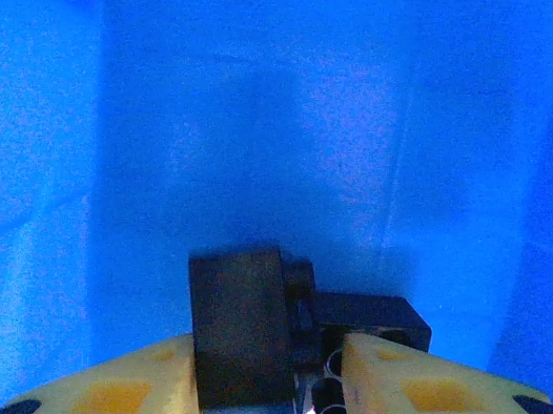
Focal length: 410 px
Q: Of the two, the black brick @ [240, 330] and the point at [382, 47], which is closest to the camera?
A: That would be the black brick @ [240, 330].
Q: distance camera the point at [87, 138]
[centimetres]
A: I'd say 10.5 centimetres.
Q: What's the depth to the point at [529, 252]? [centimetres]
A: Roughly 12.5 centimetres.
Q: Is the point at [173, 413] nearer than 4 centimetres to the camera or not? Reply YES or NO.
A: NO
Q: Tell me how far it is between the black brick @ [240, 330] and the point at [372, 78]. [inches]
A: Close to 2.9 inches.
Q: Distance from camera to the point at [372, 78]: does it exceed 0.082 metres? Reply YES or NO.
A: YES
